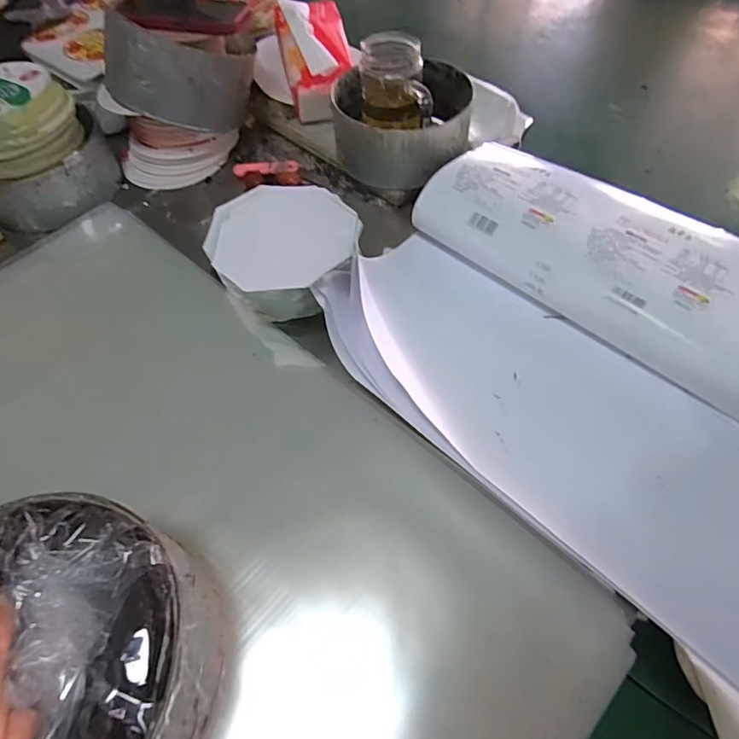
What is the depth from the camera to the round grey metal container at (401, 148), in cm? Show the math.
Edges: (332, 118), (471, 118)
Actual size parallel to the image plane ≈ 18.3 cm
Size in the image = 471 - 332 = 139 px
Focal length ≈ 490 px
Depth = focal length · actual size / size in the image = 490 · 18.3 / 139 = 64.5 cm
